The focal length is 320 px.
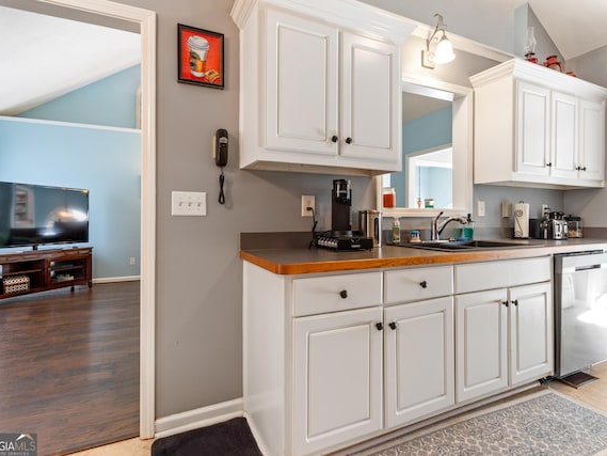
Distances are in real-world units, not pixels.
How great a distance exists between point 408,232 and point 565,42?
99.4 inches

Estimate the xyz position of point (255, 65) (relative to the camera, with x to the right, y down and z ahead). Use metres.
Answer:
(-0.23, -0.78, 1.56)

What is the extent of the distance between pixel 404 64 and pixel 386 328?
1814mm

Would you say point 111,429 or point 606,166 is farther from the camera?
point 606,166

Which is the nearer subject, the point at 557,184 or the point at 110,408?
the point at 110,408

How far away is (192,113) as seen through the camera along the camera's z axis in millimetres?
1698

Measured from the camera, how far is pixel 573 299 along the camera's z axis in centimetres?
202

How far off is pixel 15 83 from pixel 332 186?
514 cm

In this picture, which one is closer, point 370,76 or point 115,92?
point 370,76

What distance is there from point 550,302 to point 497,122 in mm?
1335

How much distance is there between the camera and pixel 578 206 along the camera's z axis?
3019mm

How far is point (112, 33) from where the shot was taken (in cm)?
434

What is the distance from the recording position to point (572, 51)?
9.88ft

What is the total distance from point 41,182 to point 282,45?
5.49 metres

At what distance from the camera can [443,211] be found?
2426mm

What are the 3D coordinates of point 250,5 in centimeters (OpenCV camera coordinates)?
(-25, -106, 156)

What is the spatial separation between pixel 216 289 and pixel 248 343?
0.33m

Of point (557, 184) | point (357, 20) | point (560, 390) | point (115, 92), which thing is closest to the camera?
point (357, 20)

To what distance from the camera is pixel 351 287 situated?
1372mm

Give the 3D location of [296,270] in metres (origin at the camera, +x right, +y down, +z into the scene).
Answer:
(-0.03, 0.16, 1.24)

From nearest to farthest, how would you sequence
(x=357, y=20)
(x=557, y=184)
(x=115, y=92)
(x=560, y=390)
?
(x=357, y=20) < (x=560, y=390) < (x=557, y=184) < (x=115, y=92)

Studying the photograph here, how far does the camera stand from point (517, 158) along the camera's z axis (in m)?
2.34

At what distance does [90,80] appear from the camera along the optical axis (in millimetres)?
5668
